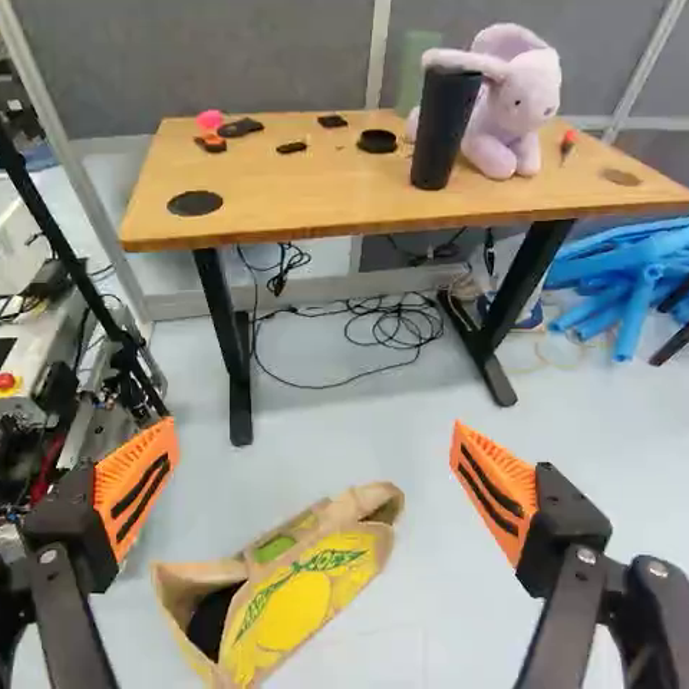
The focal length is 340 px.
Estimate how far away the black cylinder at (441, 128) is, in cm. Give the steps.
Real size: about 7.7 cm
Edge pixels: (418, 125), (464, 132)
Size in the image = sqrt((464 - 418)^2 + (132 - 125)^2) = 47 px
Depth = focal length * real size / size in the image = 340 * 7.7 / 47 = 55.7 cm
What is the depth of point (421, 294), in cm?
151.8
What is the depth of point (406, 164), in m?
0.70
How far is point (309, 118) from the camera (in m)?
0.89
